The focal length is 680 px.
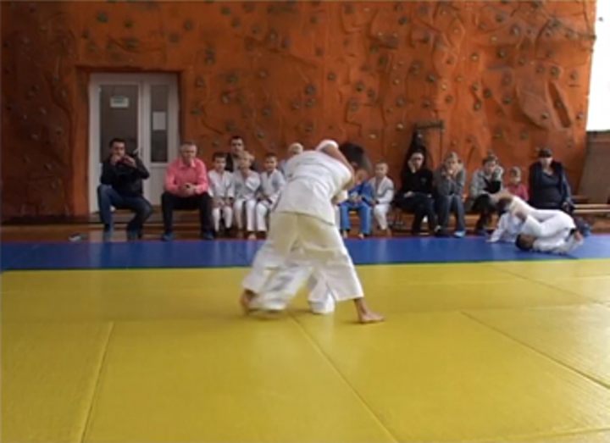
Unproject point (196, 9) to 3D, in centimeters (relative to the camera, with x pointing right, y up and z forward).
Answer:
(-183, 356, 1134)

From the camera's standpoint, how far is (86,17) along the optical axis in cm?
1103

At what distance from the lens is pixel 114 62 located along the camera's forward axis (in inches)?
437

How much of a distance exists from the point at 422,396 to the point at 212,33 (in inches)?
380

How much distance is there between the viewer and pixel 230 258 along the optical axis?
6.80 metres

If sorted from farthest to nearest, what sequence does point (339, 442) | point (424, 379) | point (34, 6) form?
point (34, 6), point (424, 379), point (339, 442)

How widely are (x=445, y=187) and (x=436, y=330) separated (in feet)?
18.2

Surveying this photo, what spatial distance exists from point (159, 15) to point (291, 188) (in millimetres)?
8109

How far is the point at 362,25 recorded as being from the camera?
39.1ft

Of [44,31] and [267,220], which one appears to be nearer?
[267,220]

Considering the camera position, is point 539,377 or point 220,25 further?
point 220,25

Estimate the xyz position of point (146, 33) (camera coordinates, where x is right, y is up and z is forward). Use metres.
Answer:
(-2.62, 3.11, 11.19)

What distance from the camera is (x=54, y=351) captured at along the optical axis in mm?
3379

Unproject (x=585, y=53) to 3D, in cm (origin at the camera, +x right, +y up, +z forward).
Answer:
(538, 322, 1297)

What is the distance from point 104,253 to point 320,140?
579cm

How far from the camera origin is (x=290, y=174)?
4289 millimetres

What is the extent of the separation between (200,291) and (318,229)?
1405 mm

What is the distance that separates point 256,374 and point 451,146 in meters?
9.85

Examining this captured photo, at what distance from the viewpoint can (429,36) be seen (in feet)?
39.9

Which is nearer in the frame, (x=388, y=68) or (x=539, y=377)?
(x=539, y=377)

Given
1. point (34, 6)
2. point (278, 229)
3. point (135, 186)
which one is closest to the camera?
point (278, 229)

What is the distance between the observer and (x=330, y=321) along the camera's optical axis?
4.16 metres

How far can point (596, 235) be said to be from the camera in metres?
9.45
